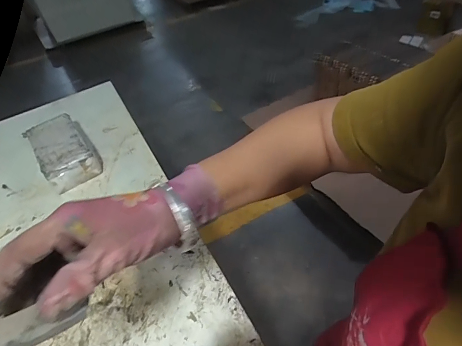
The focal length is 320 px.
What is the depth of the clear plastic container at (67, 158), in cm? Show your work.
Edges: (47, 119), (81, 184)
True size ≈ 16.7 cm
Size in the image = √((81 - 47)² + (184 - 119)²) = 73 px
Distance = focal length · true size / size in the image = 320 · 16.7 / 73 = 73.2 cm
